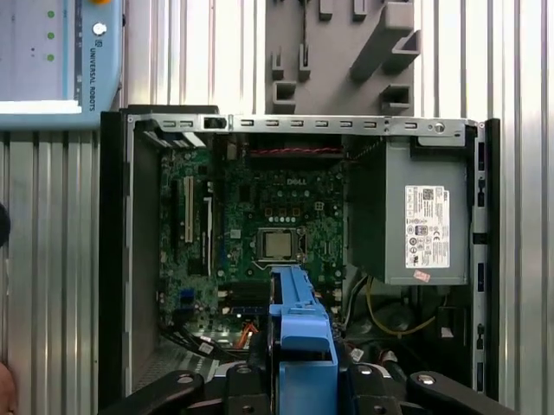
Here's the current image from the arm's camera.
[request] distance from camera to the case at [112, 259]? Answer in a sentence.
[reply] Its depth is about 11.8 inches.
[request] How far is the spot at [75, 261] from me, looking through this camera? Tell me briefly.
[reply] Roughly 18.4 inches.
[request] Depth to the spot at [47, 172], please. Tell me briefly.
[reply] Roughly 18.3 inches.
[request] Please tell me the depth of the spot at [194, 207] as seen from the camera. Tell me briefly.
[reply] About 17.7 inches from the camera.
